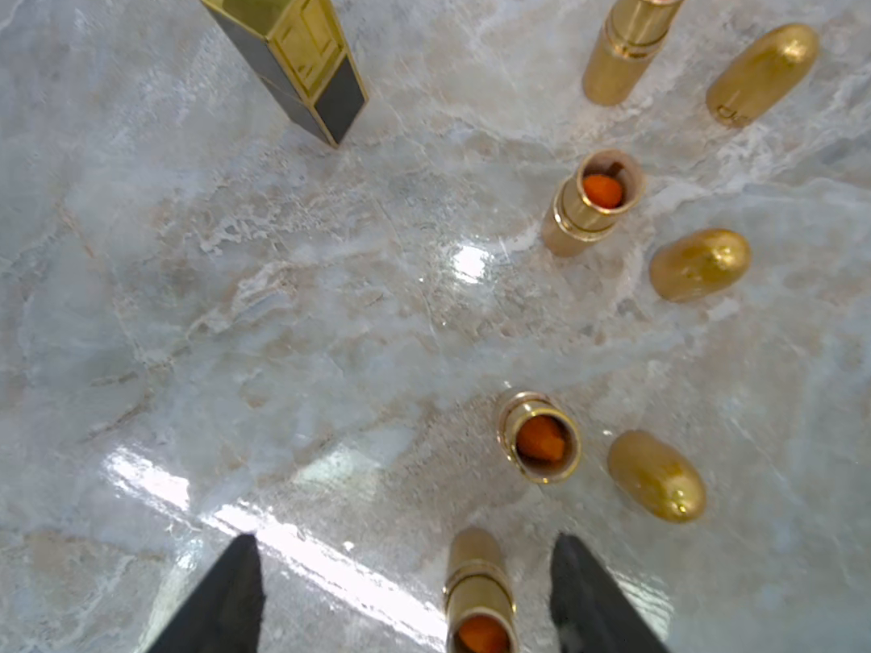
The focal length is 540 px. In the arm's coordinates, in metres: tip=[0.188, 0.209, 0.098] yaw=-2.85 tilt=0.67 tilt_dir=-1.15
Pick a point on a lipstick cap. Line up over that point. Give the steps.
Lipstick cap: at (698, 264)
Where the gripper would land: (444, 469)
Offset right in the picture: about 0.076 m
Offset up in the picture: about 0.060 m
Picture right, in the arm's axes = (cos(yaw), sin(yaw)) = (cos(-2.85), sin(-2.85)) = (-0.958, -0.287)
Picture up, in the arm's axes = (-sin(yaw), cos(yaw)) = (0.287, -0.958)
Move = offset right * picture right + offset up * picture up = 0.076 * (-0.958, -0.287) + 0.060 * (0.287, -0.958) = (-0.056, -0.079) m
New position = tip + move = (0.188, 0.209) + (-0.056, -0.079) = (0.132, 0.130) m
Distance to move = sqrt((-0.056)^2 + (-0.079)^2) = 0.097 m
Already lined up (within 0.02 m)? 0.097 >= 0.02, so no
